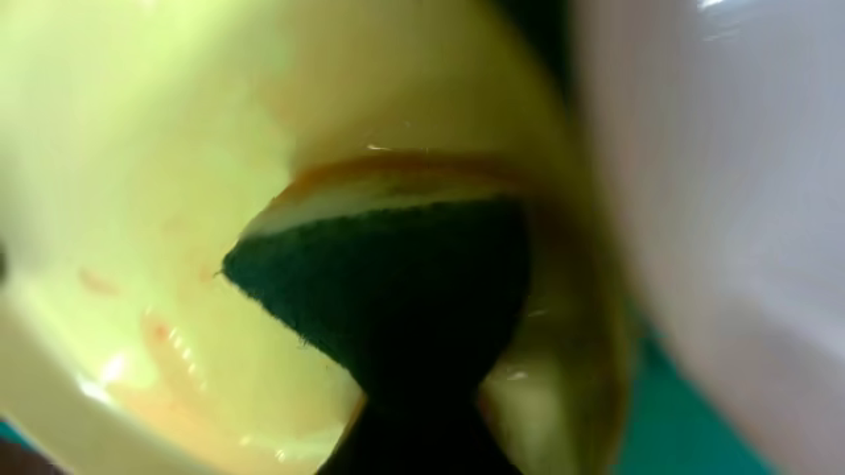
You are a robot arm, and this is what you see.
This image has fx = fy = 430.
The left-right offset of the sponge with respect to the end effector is seven millimetres left.
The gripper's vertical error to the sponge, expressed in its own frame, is thirty-four millimetres up.
